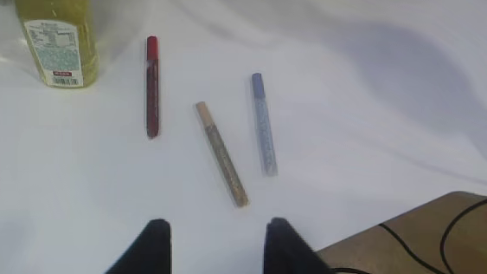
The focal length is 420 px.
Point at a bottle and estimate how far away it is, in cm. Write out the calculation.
Location: (55, 20)
Opposite edges: (18, 18), (90, 9)
Span in the image = √((90 − 18)² + (18 − 9)²) = 73 px
Real span ≈ 6.1 cm
Distance = focal length × real span / span in the image = 420 × 6.1 / 73 = 35.1 cm
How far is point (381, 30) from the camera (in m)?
0.60
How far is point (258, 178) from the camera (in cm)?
48.5
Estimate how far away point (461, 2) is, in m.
0.64
